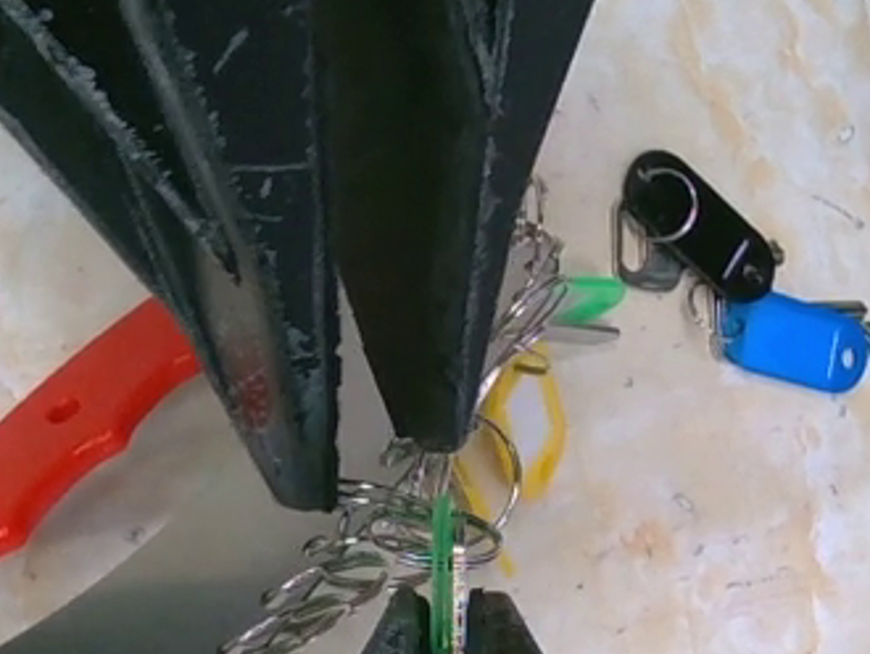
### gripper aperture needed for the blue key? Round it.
2 cm

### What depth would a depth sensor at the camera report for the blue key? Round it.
28 cm

